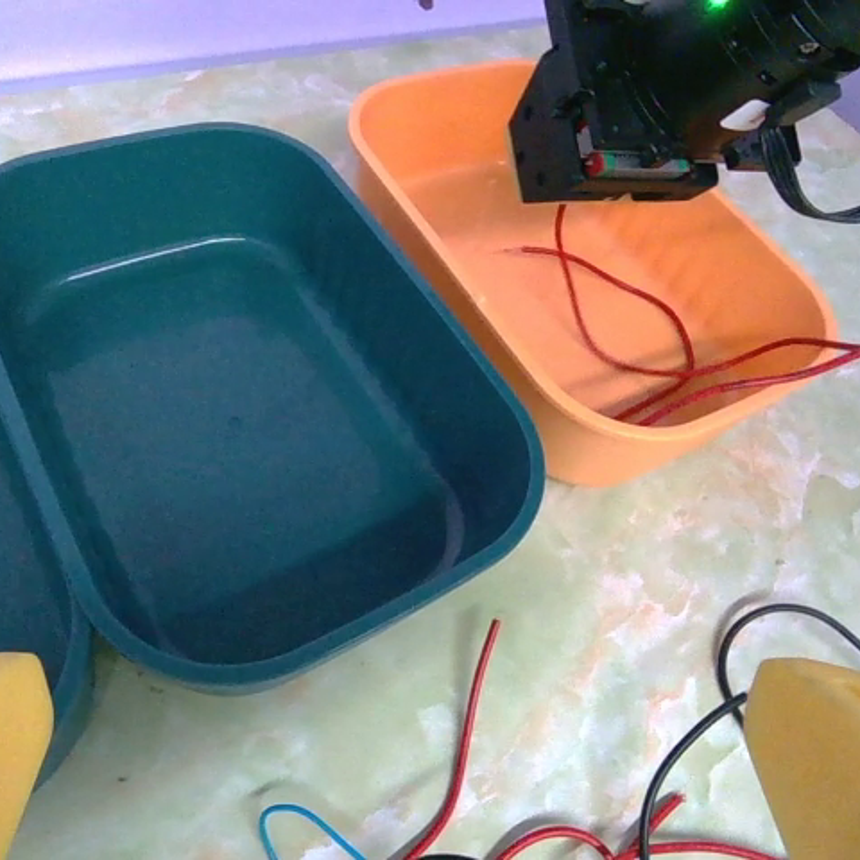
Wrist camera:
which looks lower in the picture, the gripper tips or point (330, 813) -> point (330, 813)
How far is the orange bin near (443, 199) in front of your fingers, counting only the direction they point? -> 36.2 cm
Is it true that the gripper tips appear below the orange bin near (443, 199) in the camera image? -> yes
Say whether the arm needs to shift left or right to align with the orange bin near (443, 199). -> right
